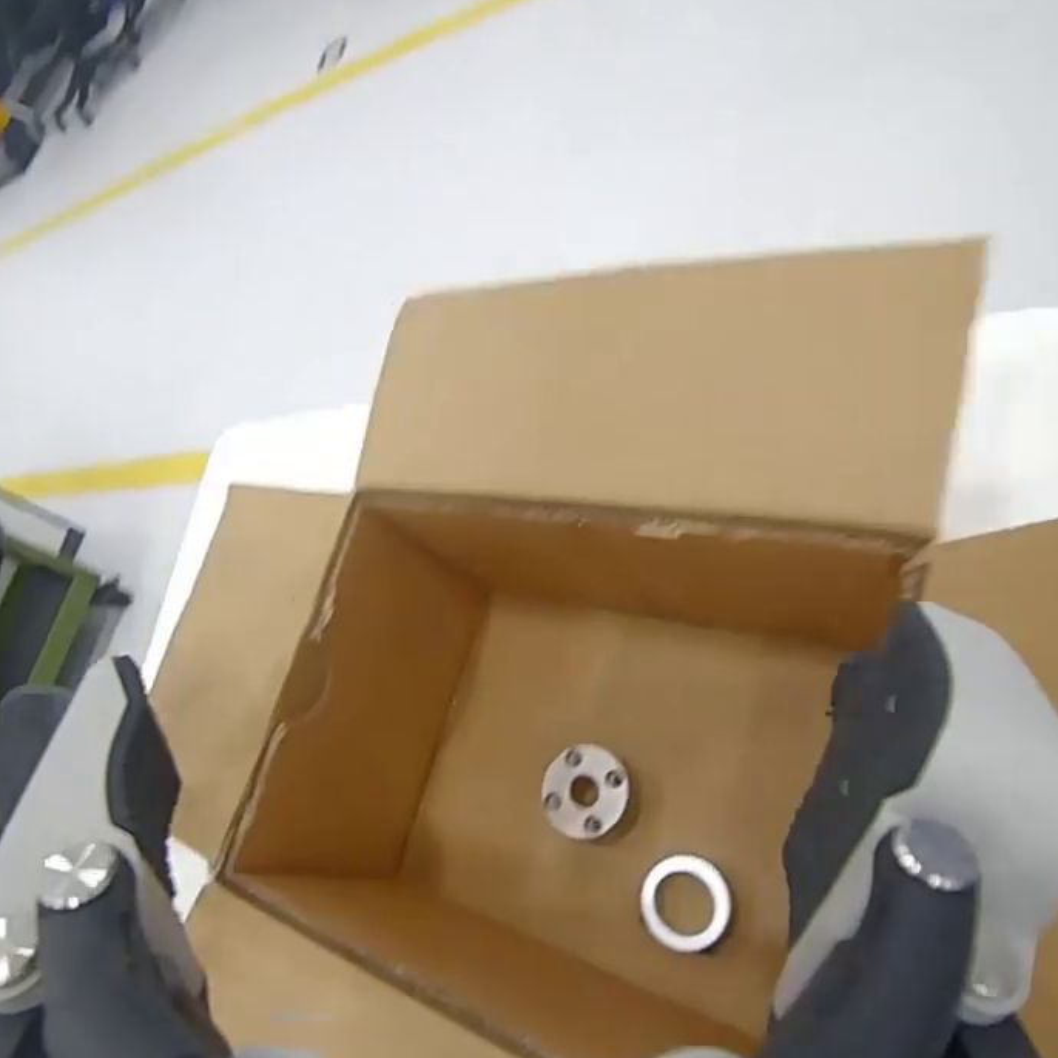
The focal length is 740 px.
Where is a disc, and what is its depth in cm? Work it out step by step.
Pixel: (589, 795)
Edges: (574, 839), (598, 745)
Size in the image = sqrt((598 - 574)**2 + (839 - 745)**2) = 97 px
Physical size ~ 5.8 cm
Depth = focal length * physical size / size in the image = 740 * 5.8 / 97 = 44.2 cm
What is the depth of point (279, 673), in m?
0.42
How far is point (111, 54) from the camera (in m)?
3.56
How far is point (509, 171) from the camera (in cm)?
183.2
